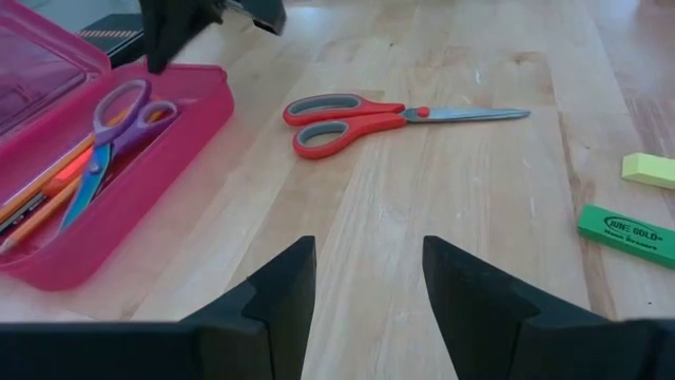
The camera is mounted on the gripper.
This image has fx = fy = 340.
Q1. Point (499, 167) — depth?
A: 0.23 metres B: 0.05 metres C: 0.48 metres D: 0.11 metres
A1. A

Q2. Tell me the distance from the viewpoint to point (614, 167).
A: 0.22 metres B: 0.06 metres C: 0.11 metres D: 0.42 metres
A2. A

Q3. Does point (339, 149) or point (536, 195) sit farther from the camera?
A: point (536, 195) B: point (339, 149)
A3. B

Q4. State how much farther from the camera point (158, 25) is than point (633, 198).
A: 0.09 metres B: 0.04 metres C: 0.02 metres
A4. A

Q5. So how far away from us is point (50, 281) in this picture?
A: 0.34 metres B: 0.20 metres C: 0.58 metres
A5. B

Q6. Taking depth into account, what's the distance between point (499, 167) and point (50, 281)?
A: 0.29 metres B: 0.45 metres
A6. A

